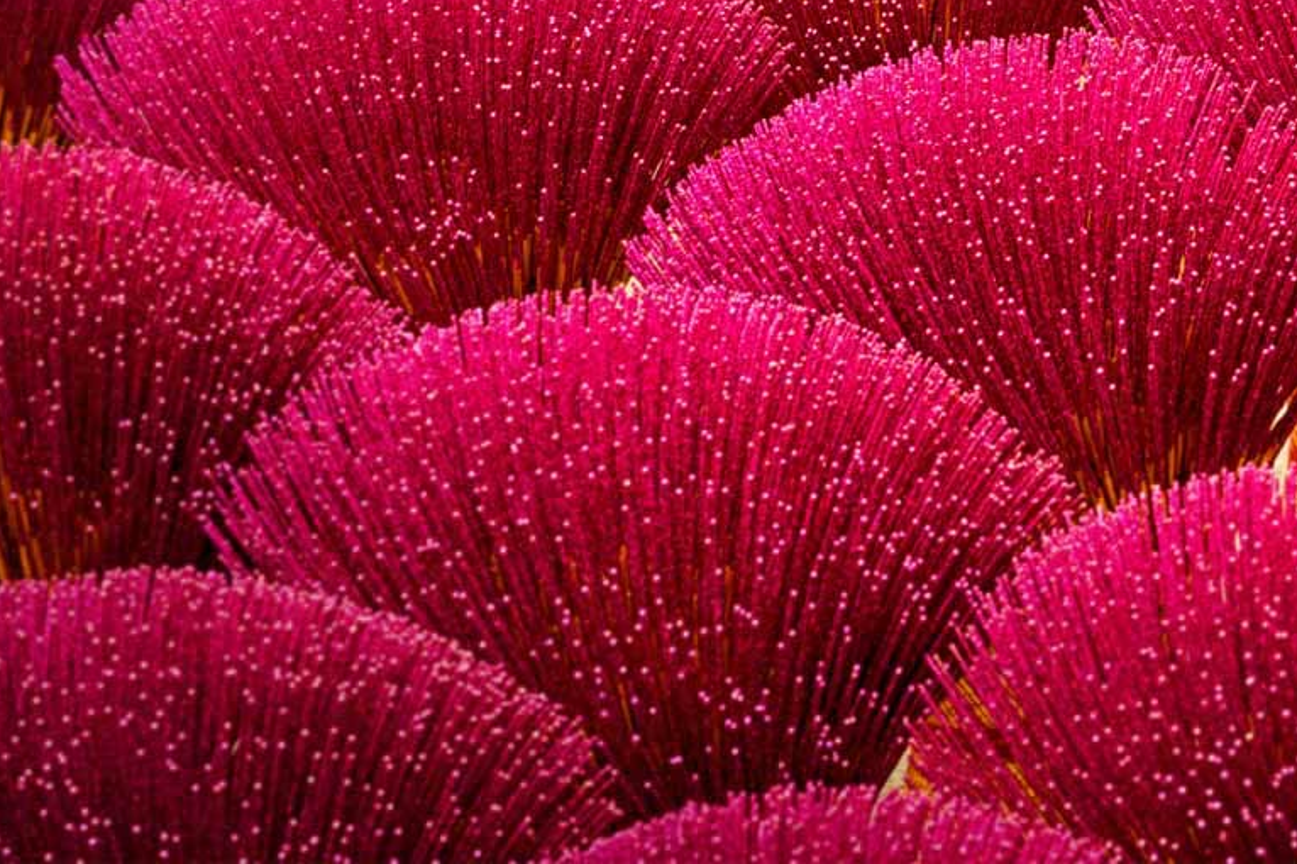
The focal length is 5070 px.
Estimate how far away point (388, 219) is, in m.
3.161
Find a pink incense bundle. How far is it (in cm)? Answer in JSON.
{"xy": [662, 524], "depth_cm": 290.1}
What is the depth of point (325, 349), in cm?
300.4
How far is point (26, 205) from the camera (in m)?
3.004
